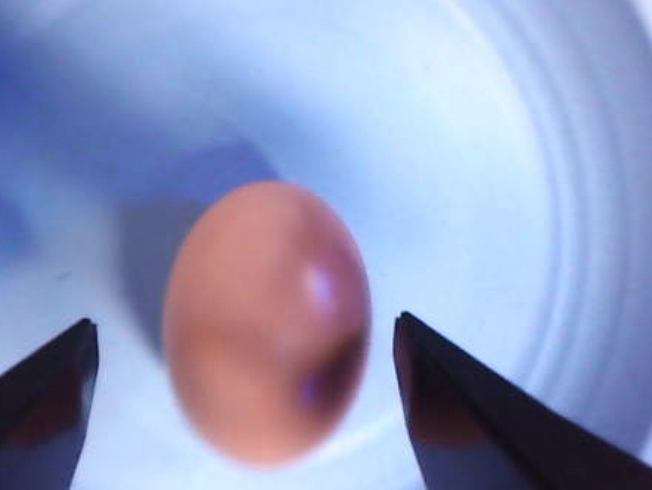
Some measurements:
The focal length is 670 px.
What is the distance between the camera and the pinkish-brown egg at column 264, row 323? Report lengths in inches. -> Roughly 5.3 inches from the viewpoint.
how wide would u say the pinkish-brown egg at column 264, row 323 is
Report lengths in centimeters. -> My estimate is 4.4 centimeters.
